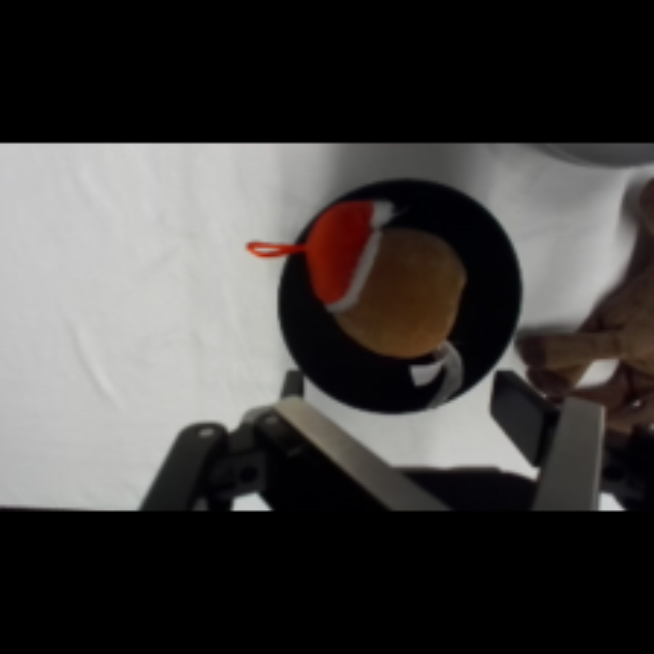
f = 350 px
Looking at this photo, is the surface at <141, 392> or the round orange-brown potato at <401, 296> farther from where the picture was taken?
The surface at <141, 392>, it's more distant.

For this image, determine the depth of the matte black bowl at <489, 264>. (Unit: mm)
The camera is 262 mm from the matte black bowl at <489, 264>.

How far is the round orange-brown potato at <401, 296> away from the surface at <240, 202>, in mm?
Estimated: 164 mm.

